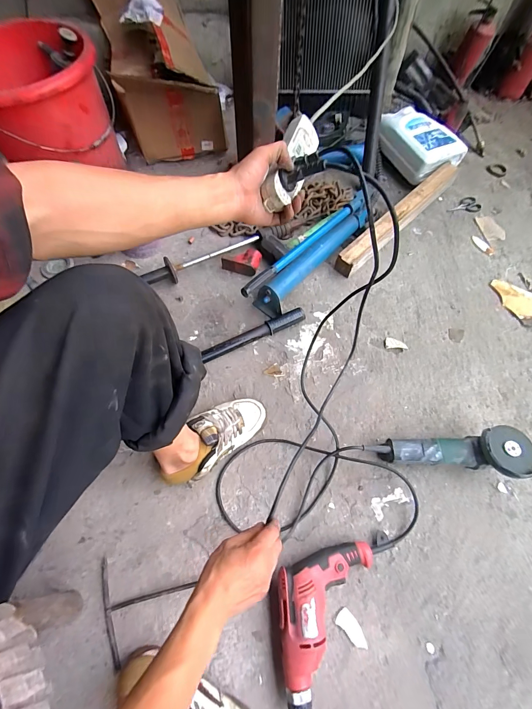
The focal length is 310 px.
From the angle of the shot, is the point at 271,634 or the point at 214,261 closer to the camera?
the point at 271,634

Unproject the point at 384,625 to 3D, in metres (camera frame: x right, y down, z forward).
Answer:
(0.223, 0.510, 0.577)

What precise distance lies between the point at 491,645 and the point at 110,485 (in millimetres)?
804

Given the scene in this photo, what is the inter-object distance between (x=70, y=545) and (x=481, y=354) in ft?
3.427

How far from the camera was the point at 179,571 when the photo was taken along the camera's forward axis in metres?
0.600

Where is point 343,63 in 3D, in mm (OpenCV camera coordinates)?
(267, -1007, 1062)

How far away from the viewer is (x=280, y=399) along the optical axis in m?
0.752

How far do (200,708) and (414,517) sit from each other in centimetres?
49.2

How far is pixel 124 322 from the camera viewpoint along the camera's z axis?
30.1 cm

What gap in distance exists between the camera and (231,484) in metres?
0.670

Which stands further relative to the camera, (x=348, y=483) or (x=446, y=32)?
(x=446, y=32)

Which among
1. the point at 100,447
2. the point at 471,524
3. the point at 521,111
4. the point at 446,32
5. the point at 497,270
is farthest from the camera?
the point at 521,111

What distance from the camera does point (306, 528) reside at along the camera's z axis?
63.9 centimetres

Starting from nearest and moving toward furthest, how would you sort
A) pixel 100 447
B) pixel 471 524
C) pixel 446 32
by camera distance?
1. pixel 100 447
2. pixel 471 524
3. pixel 446 32

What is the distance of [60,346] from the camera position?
28.2cm

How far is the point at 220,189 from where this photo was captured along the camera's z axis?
14.95 inches

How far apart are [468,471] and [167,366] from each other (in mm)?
697

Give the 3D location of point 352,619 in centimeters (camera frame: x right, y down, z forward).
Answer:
(16.4, 50.1, 58.0)

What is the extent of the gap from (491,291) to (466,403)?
0.365 meters

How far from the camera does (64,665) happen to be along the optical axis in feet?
1.750

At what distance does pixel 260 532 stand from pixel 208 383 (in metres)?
0.407

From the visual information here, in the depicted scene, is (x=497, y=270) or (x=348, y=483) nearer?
(x=348, y=483)

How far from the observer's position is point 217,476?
67.7 centimetres
